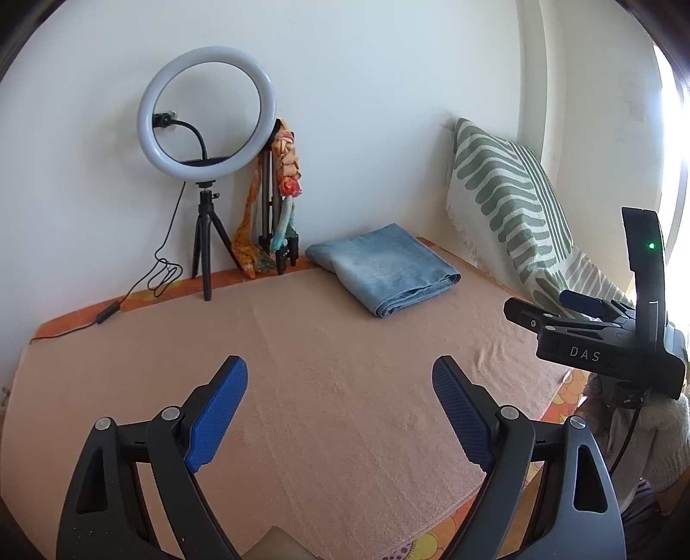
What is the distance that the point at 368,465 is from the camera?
23.2cm

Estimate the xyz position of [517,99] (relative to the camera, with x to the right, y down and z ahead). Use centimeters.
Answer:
(75.4, -78.6, 71.5)

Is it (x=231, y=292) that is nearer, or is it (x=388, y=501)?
(x=388, y=501)

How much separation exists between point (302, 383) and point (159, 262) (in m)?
0.415

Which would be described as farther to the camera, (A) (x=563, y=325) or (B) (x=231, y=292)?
(B) (x=231, y=292)

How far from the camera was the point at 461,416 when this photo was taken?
80 mm

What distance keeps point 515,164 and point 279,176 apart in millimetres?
759

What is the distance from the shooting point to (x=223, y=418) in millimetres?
78

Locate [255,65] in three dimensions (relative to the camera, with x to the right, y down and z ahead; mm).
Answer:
(-141, -376, 319)

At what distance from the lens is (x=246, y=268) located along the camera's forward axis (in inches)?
20.93

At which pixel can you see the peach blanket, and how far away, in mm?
(302, 388), 320 mm

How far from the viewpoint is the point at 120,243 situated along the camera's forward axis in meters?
0.413

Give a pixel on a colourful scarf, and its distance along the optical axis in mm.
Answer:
[284,215], 475 mm

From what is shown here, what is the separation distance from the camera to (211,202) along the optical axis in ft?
1.466

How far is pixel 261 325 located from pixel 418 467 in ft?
1.035

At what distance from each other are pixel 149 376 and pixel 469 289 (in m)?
0.645

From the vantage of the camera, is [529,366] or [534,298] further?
[534,298]

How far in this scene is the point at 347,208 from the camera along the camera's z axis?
653 mm

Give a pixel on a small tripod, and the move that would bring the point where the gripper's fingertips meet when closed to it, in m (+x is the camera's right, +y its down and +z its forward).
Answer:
[206,244], offset (-0.249, -0.113, 0.322)

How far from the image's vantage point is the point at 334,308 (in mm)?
475

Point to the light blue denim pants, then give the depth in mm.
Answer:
(384, 267), 544 mm
